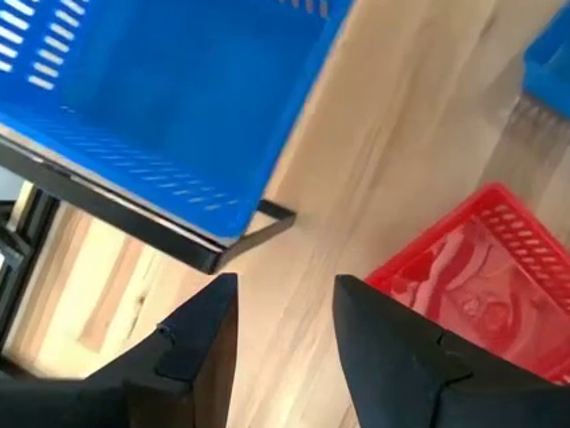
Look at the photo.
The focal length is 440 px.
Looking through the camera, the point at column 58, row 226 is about 0.397 meters away.
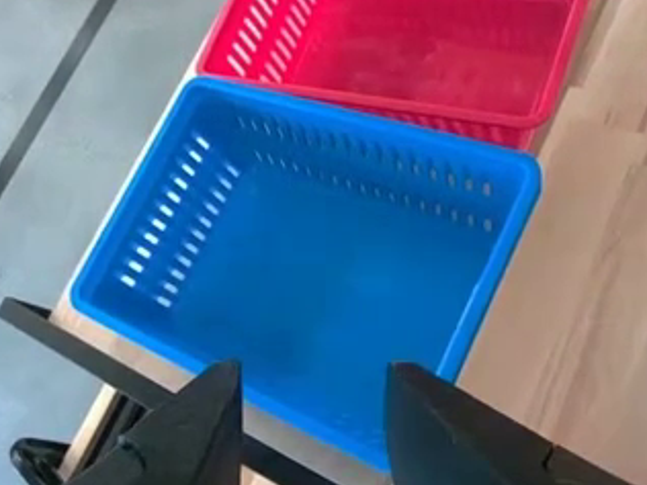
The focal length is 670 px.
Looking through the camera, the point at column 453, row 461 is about 0.078 meters away.
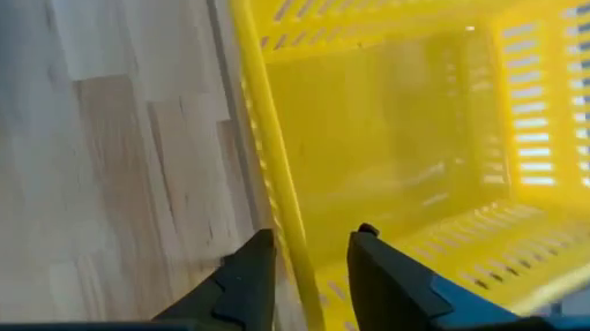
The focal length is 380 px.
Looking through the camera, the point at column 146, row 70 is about 0.263 meters away.
